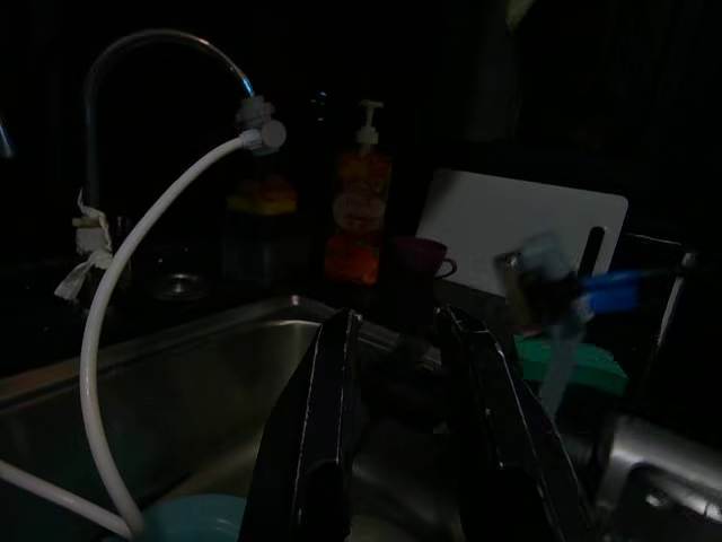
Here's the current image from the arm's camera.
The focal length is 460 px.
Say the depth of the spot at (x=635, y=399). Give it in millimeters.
499 mm
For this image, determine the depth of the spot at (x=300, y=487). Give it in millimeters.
63 mm
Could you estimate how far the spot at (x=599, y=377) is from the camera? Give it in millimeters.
490 mm
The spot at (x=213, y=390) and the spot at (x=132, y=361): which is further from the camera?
the spot at (x=213, y=390)
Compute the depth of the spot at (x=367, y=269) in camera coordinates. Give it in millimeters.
688 mm
